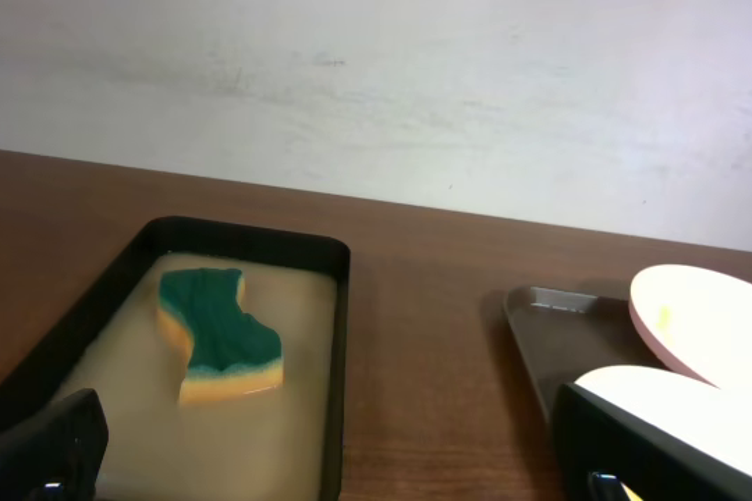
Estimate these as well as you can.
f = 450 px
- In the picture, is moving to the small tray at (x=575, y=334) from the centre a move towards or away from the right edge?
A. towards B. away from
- A
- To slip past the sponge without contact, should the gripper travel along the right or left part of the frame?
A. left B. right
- B
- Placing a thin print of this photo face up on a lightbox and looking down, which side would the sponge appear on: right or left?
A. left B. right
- A
